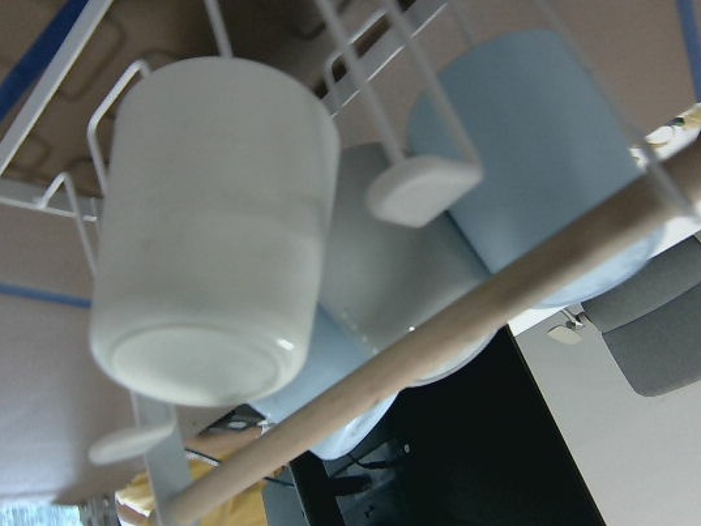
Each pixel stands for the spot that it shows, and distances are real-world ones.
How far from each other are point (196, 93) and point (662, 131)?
0.675m

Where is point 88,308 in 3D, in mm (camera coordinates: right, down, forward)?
(-180, 31, 410)

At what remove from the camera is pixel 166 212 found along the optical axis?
15.3 centimetres

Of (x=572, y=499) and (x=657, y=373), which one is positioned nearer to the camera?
(x=572, y=499)

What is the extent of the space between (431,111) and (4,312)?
0.306m

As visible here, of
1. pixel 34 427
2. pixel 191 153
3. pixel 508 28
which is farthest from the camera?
pixel 34 427

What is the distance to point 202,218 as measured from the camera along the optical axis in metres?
0.152

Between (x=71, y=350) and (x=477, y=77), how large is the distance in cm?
36.7

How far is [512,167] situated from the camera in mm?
204

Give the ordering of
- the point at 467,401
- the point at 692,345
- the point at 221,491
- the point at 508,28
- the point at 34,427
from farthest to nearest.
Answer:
the point at 692,345, the point at 467,401, the point at 34,427, the point at 508,28, the point at 221,491

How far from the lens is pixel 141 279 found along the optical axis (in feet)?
0.482

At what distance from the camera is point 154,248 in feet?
0.490

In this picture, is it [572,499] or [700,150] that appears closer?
[700,150]

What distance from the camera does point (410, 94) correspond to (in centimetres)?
34.6

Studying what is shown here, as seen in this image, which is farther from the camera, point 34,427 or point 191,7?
point 34,427

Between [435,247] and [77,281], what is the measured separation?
0.257 metres

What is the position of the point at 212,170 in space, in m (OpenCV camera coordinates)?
(-0.037, -0.025, 0.159)

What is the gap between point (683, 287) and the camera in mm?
1929

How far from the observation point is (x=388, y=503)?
27.84 inches

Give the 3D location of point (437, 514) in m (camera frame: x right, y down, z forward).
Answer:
(0.093, 0.267, 0.650)

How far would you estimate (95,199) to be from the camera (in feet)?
1.062

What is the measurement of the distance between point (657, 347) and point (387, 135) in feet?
6.804
